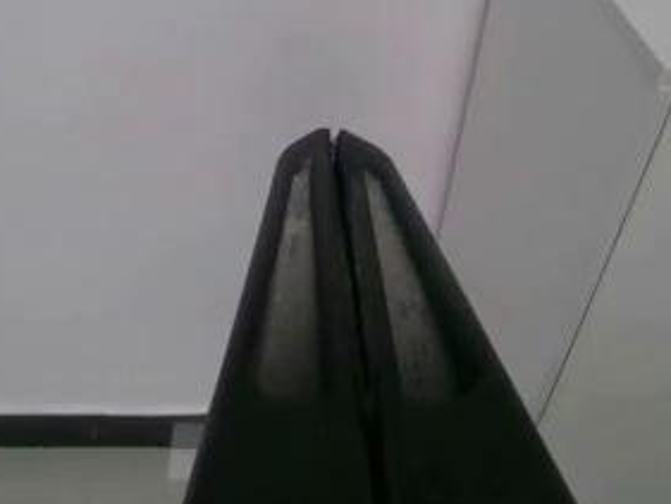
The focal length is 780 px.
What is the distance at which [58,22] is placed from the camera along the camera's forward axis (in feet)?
2.175

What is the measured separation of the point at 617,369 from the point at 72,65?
0.529 metres

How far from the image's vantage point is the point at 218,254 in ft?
2.883

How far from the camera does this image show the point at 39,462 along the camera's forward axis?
1067 mm

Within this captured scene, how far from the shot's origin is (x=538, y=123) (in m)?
0.592

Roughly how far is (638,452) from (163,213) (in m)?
0.508

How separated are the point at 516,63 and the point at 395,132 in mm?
182

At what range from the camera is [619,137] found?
0.469 metres

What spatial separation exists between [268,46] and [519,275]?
0.998 feet

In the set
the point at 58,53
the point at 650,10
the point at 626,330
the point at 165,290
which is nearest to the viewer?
the point at 650,10

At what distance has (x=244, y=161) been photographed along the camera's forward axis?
31.23 inches

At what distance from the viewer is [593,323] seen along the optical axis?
548 millimetres

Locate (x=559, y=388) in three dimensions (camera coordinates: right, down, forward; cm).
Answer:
(16.4, 10.0, 59.9)

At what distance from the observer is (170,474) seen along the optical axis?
1.075 metres

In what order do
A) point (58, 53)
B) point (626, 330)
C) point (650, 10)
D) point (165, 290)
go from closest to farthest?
point (650, 10), point (626, 330), point (58, 53), point (165, 290)

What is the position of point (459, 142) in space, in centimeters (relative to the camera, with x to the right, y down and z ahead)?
(12.3, -11.3, 79.6)

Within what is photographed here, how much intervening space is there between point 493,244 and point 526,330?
0.102m

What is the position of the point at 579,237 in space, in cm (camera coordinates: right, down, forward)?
(16.1, -1.1, 53.6)

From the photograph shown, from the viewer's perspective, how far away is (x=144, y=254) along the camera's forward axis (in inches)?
34.08

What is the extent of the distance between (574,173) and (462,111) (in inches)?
10.21

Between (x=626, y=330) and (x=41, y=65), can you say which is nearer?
(x=626, y=330)

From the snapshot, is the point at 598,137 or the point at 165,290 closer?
the point at 598,137

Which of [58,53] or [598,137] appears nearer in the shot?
[598,137]
